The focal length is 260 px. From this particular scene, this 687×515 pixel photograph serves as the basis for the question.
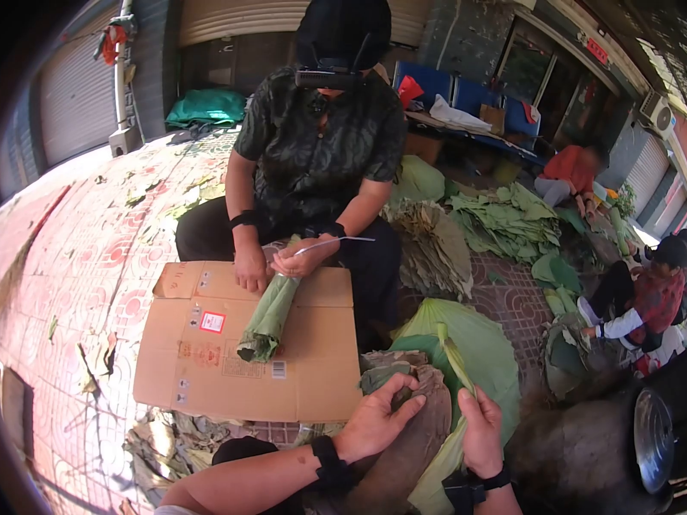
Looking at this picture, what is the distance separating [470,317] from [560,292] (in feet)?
2.280

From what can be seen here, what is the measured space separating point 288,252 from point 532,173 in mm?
1982

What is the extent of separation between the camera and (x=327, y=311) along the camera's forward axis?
0.579 metres

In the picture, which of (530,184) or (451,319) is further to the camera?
(530,184)

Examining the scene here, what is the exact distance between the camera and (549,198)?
1.195 meters

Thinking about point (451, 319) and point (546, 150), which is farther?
point (546, 150)

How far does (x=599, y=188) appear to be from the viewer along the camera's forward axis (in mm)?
1381

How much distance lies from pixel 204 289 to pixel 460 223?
125.8cm

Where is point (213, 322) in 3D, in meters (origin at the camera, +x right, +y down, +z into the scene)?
(-0.297, 0.137, 0.529)

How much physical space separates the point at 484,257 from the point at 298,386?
1.094 m

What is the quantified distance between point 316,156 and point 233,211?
0.222 m

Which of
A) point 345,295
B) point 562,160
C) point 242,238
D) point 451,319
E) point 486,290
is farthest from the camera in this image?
point 562,160

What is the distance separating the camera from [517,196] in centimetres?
109.8

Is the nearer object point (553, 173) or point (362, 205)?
point (362, 205)

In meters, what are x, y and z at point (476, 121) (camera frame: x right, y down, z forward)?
(0.819, -0.912, 1.397)

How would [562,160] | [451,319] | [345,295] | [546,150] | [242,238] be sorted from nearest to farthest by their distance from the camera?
[242,238], [345,295], [451,319], [562,160], [546,150]

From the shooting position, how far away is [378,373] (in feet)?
1.354

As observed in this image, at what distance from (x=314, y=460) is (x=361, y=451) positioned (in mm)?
53

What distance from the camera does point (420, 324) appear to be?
27.06 inches

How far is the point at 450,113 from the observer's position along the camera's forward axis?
4.922 feet

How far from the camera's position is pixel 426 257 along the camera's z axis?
39.19 inches

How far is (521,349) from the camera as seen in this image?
32.63 inches

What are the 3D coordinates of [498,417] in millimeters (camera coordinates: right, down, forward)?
(179, 191, 231)
